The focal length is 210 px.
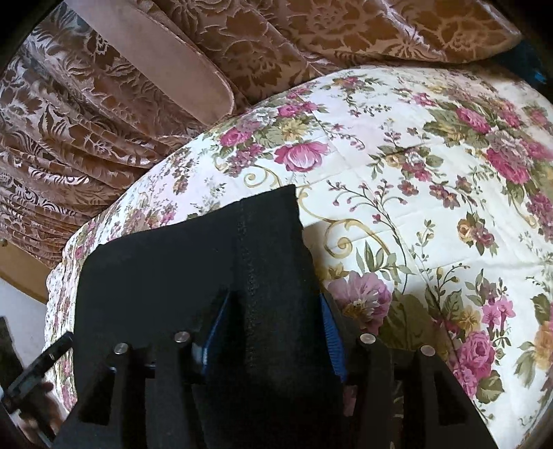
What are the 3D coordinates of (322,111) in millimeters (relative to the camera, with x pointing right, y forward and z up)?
(68, 262, 186)

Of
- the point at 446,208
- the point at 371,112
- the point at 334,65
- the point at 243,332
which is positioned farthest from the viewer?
the point at 334,65

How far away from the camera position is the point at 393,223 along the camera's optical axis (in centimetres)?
15.1

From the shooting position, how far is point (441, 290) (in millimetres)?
111

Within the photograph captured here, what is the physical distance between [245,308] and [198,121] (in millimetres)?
454

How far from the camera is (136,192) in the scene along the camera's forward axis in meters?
0.393

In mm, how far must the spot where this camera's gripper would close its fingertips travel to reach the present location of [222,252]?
52

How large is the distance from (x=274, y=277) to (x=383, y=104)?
0.275m

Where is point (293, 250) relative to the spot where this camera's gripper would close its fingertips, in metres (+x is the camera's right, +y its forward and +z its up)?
(0.010, 0.005, 0.030)

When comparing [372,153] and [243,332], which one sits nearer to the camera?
[243,332]

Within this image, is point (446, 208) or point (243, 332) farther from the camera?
point (446, 208)

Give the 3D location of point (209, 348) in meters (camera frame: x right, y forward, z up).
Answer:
(-0.026, 0.073, -0.042)

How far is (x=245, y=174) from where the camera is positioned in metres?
0.252

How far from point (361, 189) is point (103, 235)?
1.741 ft

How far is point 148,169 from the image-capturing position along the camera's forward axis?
0.470 meters

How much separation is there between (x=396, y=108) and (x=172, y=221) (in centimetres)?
34.3

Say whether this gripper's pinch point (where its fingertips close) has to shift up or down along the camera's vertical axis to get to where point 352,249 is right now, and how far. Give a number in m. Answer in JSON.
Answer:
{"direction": "up", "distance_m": 0.029}

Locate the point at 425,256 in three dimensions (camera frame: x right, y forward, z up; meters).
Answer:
(0.110, 0.128, -0.012)

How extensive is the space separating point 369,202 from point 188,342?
0.547 ft

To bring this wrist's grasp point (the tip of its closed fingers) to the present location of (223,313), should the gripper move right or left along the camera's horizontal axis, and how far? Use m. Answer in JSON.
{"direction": "left", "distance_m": 0.027}

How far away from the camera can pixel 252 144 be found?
0.920 feet

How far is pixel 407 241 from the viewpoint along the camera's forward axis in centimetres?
13.9

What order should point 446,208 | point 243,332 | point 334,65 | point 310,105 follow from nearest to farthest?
point 243,332
point 446,208
point 310,105
point 334,65

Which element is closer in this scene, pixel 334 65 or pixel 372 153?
pixel 372 153

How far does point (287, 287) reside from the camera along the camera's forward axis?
0.121 meters

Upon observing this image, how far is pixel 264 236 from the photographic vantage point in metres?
0.145

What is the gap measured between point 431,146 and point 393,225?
11.6 centimetres
